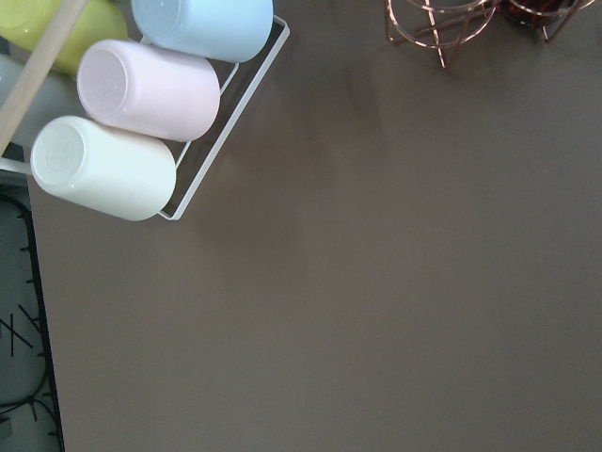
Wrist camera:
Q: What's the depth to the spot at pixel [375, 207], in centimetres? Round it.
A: About 40 centimetres from the camera.
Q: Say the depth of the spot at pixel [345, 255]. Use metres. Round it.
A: It's about 0.40 metres away.
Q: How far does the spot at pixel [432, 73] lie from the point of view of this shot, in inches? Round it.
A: Approximately 15 inches.
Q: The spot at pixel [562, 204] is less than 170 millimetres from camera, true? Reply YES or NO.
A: NO
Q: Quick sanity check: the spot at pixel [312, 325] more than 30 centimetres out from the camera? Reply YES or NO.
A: YES
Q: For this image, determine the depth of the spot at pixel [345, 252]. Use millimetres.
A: I'd estimate 402 millimetres.
